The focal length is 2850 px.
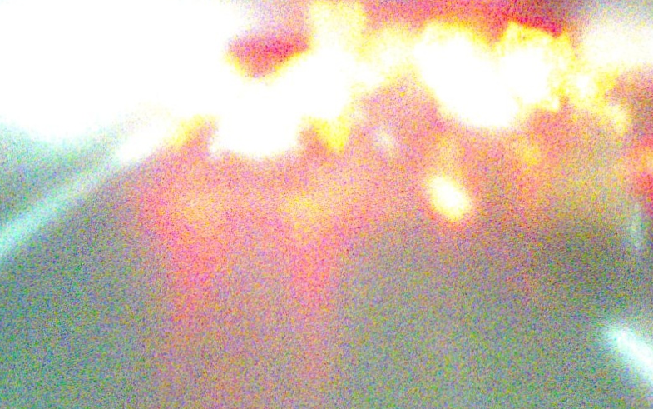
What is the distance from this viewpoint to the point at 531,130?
4902 cm

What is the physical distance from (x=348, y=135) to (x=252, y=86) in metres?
1.12

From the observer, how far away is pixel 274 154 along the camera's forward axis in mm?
29321

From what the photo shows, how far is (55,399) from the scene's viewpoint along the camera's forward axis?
41.2 feet

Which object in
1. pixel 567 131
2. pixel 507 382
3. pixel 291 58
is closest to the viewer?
pixel 507 382

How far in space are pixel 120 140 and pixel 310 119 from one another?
1.98 m

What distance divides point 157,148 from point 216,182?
0.72 metres

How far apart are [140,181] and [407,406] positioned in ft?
58.2

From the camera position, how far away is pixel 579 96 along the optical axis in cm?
4907

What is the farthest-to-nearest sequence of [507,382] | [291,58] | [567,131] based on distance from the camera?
[567,131] > [291,58] > [507,382]

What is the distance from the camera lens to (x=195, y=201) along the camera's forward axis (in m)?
29.6

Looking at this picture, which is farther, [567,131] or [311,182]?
[567,131]

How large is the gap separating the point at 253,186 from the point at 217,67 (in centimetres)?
128

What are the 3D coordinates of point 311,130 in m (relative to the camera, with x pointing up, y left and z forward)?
(0.76, 0.16, 29.40)

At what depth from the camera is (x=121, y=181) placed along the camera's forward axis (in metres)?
29.7

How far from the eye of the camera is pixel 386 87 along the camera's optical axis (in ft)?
97.2

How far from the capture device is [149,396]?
12585 mm

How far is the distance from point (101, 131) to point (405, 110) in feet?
10.4

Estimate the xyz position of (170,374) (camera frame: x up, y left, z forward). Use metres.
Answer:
(-0.79, 0.74, 13.52)

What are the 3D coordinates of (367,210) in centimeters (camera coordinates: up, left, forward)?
(-6, -42, 2954)

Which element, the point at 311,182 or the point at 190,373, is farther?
the point at 311,182

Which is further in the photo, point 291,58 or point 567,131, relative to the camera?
point 567,131

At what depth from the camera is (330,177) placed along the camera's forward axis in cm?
2947
